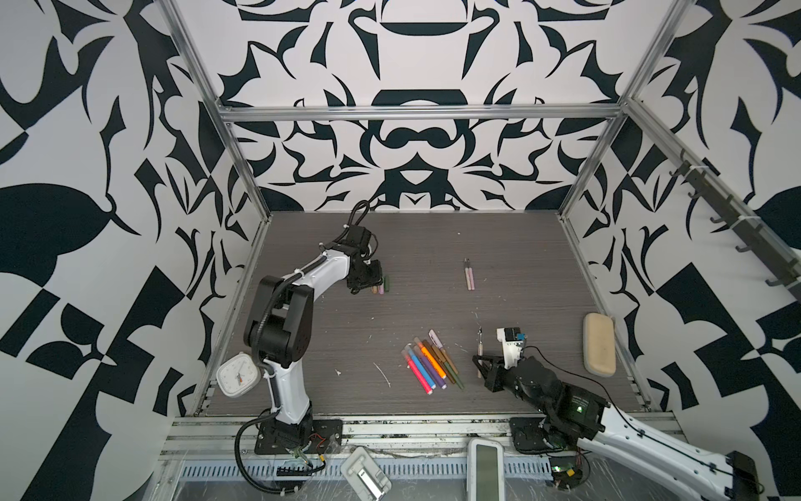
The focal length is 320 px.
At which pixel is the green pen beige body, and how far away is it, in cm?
(466, 271), 105.5 cm
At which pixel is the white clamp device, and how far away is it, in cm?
(358, 469), 69.0 cm
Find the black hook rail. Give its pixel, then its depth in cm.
(759, 237), 56.0 cm
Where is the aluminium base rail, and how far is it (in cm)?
(187, 439), 76.2 cm
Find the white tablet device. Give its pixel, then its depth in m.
(486, 456), 0.689 m
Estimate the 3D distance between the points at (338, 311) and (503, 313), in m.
0.50
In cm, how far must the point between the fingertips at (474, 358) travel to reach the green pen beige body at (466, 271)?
31.6
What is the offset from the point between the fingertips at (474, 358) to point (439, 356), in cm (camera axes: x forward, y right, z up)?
5.5, -8.5, -1.5
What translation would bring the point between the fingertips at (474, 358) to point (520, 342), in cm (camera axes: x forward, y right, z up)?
-8.7, 8.6, 6.8
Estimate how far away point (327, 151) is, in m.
1.07
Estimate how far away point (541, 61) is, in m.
0.86
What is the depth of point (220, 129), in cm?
97.0
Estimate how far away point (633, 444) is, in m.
0.54
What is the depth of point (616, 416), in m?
0.57
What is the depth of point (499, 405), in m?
0.80
